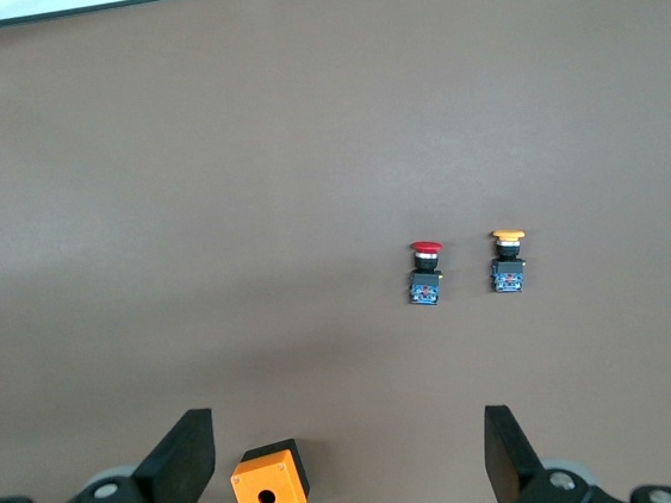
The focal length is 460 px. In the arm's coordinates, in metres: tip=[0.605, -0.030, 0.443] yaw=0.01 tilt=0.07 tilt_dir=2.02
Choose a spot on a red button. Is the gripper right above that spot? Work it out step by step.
Red button: pixel (422, 246)
Going straight down, the gripper lands at: (378, 275)
Gap right in the image ≈ 0.055 m
Gap up in the image ≈ 0.039 m
Image right, in the arm's axes = (cos(yaw), sin(yaw)) = (cos(0.01), sin(0.01)) = (1.000, 0.010)
Image up, in the arm's axes = (-sin(yaw), cos(yaw)) = (-0.010, 1.000)
Move = gap right · image right + gap up · image up = 0.055 · (1.000, 0.010) + 0.039 · (-0.010, 1.000) = (0.055, 0.040) m
Goal = tip + move = (0.605, -0.030) + (0.055, 0.040) = (0.660, 0.010) m
Length of the move = √(0.055² + 0.040²) = 0.068 m
Lined up (within 0.02 m)? 0.068 ≥ 0.02, so no
